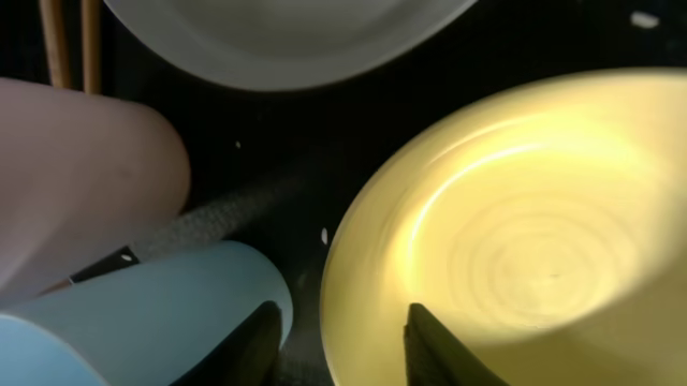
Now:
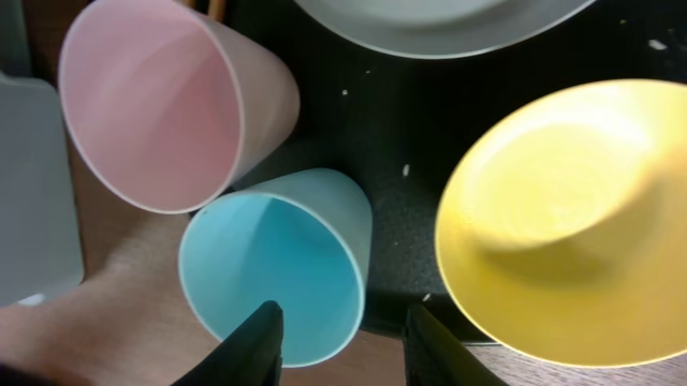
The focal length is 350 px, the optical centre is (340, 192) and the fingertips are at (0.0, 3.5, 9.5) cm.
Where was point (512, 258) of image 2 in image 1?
[487, 355]
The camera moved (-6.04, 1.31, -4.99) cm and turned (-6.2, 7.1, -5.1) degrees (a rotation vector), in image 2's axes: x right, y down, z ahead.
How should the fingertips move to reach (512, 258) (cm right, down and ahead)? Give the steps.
Same point in image 1: (487, 355)
Lens distortion: small
Corrected for the turn = (487, 355) rotated by (6.2, -7.1, 5.1) degrees = (421, 315)
Shift in x = 421 - 512 = -91 px
Pixels from centre = 421 - 340 = 81 px
Depth = (focal length * move right - pixels from centre * move ahead) / shift = (350 * (-6.04) - 81 * (-4.99)) / (-91) = (-2114 - (-404.19)) / (-91) = -1709.81 / (-91) = 18.8 cm
Right of the camera = (x - centre x) * depth / focal length = (512 - 340) * 18.8 / 350 = 9.2 cm
Down from the camera = (y - centre y) * depth / focal length = (258 - 192) * 18.8 / 350 = 3.5 cm
Offset = (right, down, depth) - fingertips = (9.2, 3.5, 18.8) - (0.0, 3.5, 9.5) = (9.2, 0.0, 9.3) cm
Between the fingers? no
